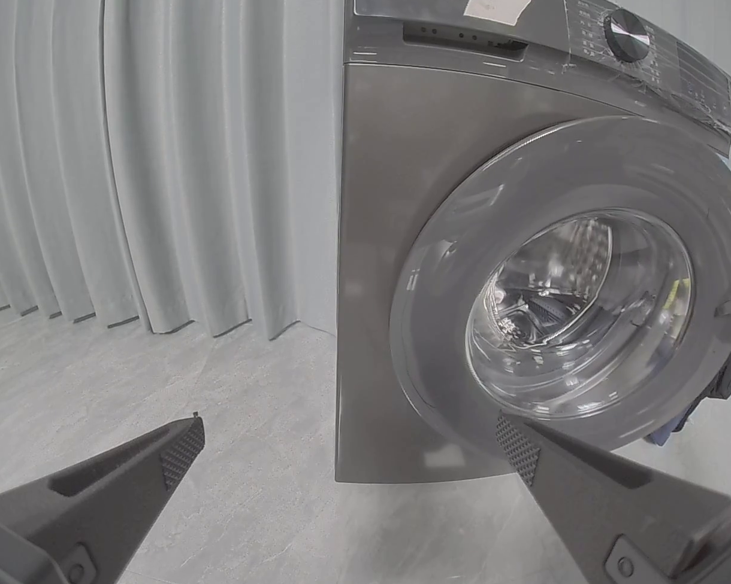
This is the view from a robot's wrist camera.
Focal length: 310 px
Give me the difference in range between the point at (275,46) and the machine at (537,201), the first being farther. Use m.
0.330 metres.
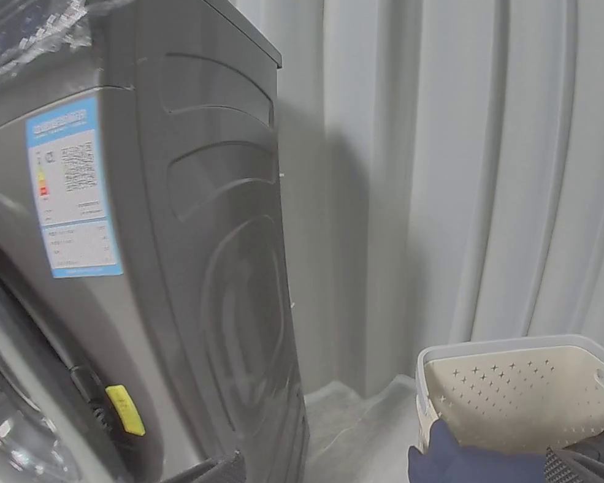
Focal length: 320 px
Give me the difference in range between the basket at (537,391) and the point at (121,398), the first being farther. Use m.
0.242 metres.
